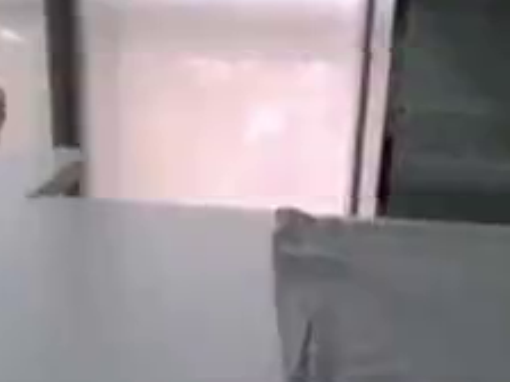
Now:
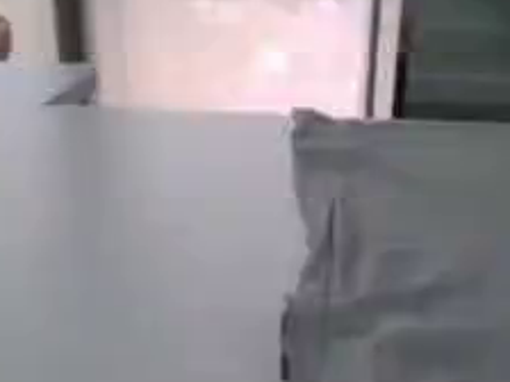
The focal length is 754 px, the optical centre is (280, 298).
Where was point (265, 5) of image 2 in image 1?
[256, 81]
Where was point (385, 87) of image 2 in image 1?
[372, 169]
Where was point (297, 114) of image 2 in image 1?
[281, 214]
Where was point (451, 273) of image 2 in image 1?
out of view
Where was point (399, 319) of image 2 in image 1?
out of view
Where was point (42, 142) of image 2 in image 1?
[26, 239]
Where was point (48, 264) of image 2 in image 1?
out of view
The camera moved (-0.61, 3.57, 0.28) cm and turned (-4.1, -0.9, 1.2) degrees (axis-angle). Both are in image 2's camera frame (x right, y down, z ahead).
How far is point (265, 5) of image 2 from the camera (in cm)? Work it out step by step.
In image 1: (256, 81)
Lens distortion: small
With the camera's turn undone = (256, 81) rotated by (4.1, 0.9, -1.2) degrees = (262, 22)
Parallax in y = 22 - 5 = 17 px
Pixels from centre = 22 - 298 = -276 px
Depth = (focal length · move down - pixels from centre · move ahead) / parallax = (754 · 3.57 - (-276) · 0.28) / 17 = (2691.78 - (-77.28)) / 17 = 2769.06 / 17 = 162.9 cm
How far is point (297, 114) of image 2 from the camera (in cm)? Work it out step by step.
In image 1: (281, 214)
Lens distortion: small
With the camera's turn undone = (281, 214) rotated by (4.1, 0.9, -1.2) degrees = (291, 159)
Parallax in y = 159 - 114 = 45 px
Pixels from centre = 159 - 298 = -139 px
Depth = (focal length · move down - pixels from centre · move ahead) / parallax = (754 · 3.57 - (-139) · 0.28) / 45 = (2691.78 - (-38.92)) / 45 = 2730.7 / 45 = 60.7 cm
